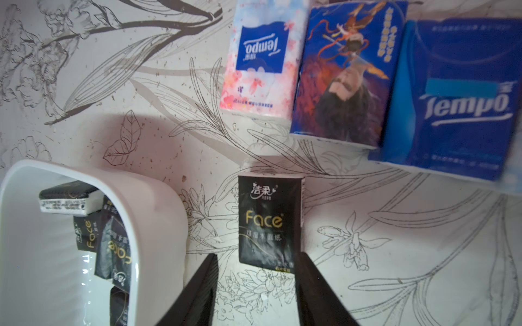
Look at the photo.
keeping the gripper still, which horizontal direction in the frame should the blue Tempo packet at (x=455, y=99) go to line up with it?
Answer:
Left
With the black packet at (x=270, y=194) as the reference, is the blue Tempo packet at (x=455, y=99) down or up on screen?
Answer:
Up
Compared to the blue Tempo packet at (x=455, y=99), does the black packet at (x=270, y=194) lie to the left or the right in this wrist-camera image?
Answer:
Left
